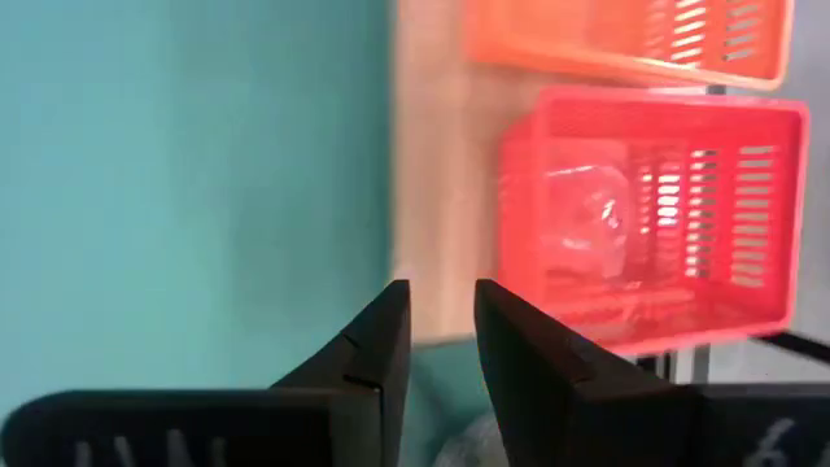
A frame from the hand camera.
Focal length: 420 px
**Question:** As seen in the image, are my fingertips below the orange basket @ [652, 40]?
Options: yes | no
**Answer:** yes

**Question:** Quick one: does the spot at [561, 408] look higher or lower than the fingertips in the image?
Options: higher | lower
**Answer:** lower

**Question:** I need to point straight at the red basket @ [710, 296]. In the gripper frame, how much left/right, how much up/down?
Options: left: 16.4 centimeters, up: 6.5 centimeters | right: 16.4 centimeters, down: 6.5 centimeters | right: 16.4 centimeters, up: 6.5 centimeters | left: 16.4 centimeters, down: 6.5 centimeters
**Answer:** right: 16.4 centimeters, down: 6.5 centimeters

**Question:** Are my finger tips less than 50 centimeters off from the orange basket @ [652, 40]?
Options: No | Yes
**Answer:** Yes

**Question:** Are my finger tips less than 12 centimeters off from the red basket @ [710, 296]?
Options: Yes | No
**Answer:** No

